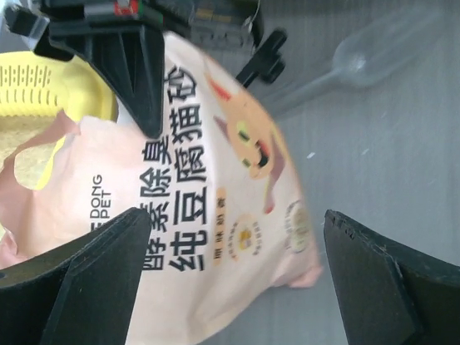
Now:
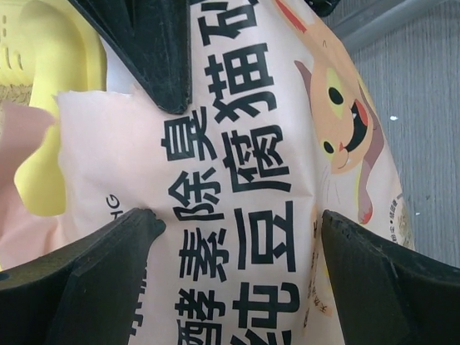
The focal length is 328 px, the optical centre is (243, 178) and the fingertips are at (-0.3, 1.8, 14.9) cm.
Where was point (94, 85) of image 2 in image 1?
[106, 118]
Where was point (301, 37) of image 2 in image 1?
[222, 103]
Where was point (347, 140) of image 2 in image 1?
[257, 161]
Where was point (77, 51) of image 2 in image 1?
[97, 98]
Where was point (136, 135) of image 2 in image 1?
[127, 147]
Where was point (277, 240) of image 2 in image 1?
[197, 208]
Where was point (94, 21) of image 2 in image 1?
[112, 86]
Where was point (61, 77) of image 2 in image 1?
[84, 112]
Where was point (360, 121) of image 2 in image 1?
[263, 151]
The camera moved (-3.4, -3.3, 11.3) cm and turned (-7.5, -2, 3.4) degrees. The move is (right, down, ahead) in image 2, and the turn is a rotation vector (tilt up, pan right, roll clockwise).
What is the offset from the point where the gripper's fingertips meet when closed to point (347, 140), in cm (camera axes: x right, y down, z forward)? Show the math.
In image 1: (257, 161)
Lens distortion: small
Corrected for the turn = (257, 161) rotated by (7.5, 2, -3.4) degrees = (266, 116)
Parallax in x = 266 − 347 = -81 px
Pixels from centre = 266 − 243 = 23 px
Depth = (focal length × move right − pixels from centre × move ahead) / parallax = (328 × (-3.4) − 23 × 11.3) / (-81) = (-1115.2 − 259.9) / (-81) = -1375.1 / (-81) = 17.0 cm
Right of the camera = (x − centre x) × depth / focal length = (347 − 243) × 17.0 / 328 = 5.4 cm
Down from the camera = (y − centre y) × depth / focal length = (140 − 178) × 17.0 / 328 = -2.0 cm
Offset = (right, down, depth) − fingertips = (5.4, -2.0, 17.0) − (-0.3, 1.8, 14.9) = (5.7, -3.8, 2.1) cm
Between the fingers? no
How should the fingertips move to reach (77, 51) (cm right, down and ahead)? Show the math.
In image 1: (97, 98)
Lens distortion: small
Corrected for the turn = (97, 98) rotated by (7.5, 2, -3.4) degrees = (99, 61)
Parallax in x = 99 − 77 = 22 px
Pixels from centre = 99 − 243 = -144 px
Depth = (focal length × move right − pixels from centre × move ahead) / parallax = (328 × (-3.4) − (-144) × 11.3) / 22 = (-1115.2 − (-1627.2)) / 22 = 512 / 22 = 23.3 cm
Right of the camera ≈ -12.0 cm
Down from the camera ≈ -9.0 cm
Offset = (right, down, depth) − fingertips = (-12.0, -9.0, 23.3) − (-0.3, 1.8, 14.9) = (-11.7, -10.8, 8.4) cm
Between the fingers? no
